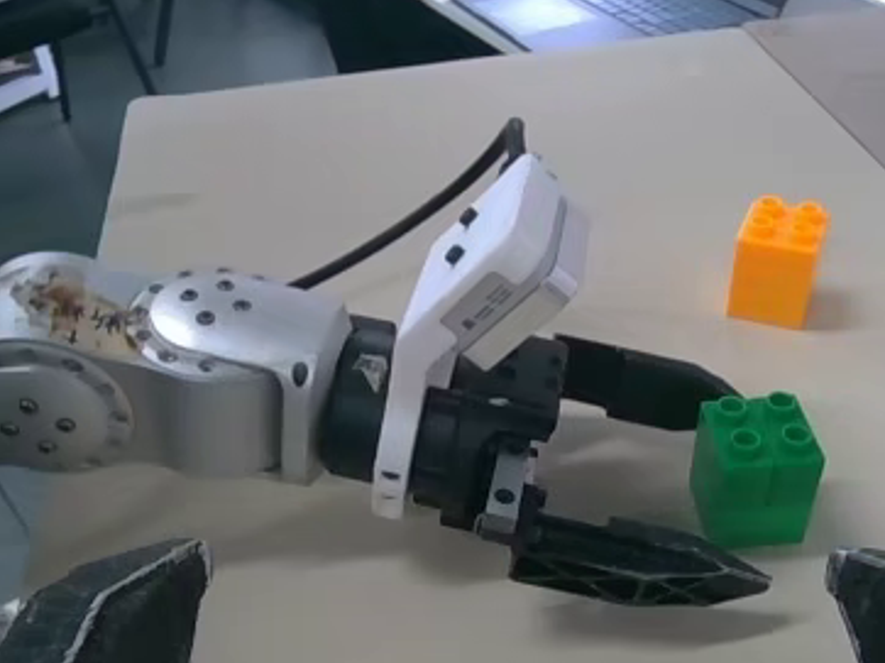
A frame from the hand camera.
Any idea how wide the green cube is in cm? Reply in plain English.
4 cm wide.

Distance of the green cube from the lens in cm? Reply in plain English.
Approximately 28 cm.

